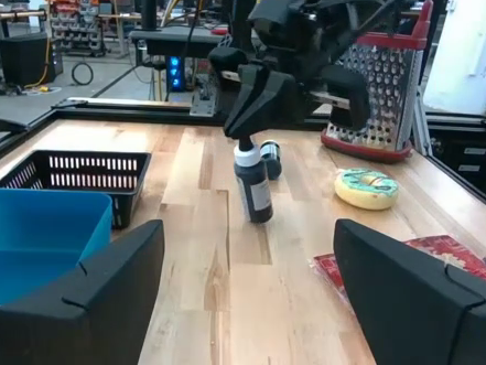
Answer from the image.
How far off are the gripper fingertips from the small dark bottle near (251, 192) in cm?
28.4
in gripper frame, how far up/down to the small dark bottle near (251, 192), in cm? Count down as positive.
10.1
